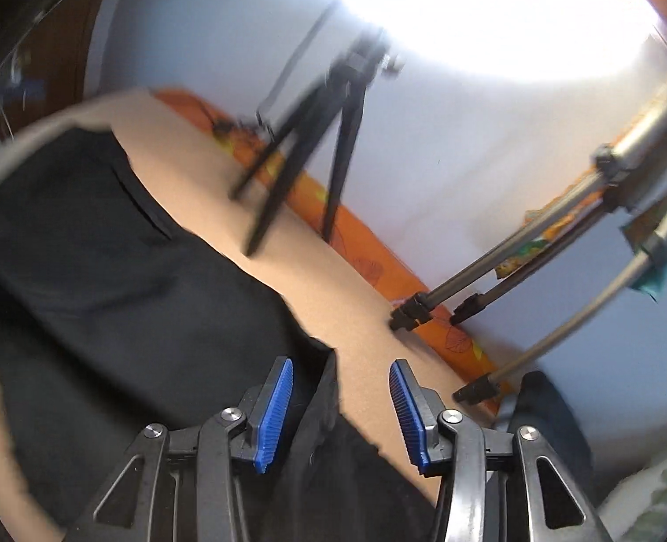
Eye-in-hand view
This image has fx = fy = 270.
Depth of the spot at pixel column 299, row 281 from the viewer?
23.2 cm
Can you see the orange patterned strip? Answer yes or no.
yes
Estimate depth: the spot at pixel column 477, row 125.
21.0 cm
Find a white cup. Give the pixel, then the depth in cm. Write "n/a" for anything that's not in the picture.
n/a
